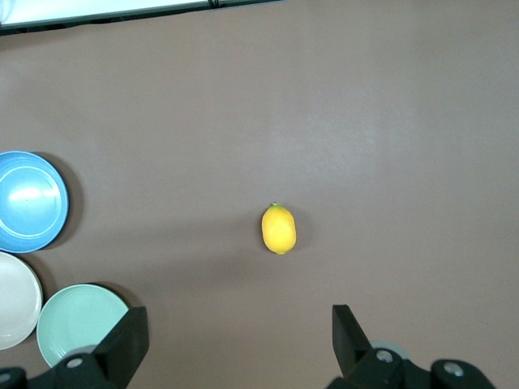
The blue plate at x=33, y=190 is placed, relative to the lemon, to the left in this shot.
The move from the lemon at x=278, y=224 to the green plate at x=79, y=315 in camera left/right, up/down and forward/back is 0.395 meters to the left, 0.191 meters down and 0.080 meters forward.
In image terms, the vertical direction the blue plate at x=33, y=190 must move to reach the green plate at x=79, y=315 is down.
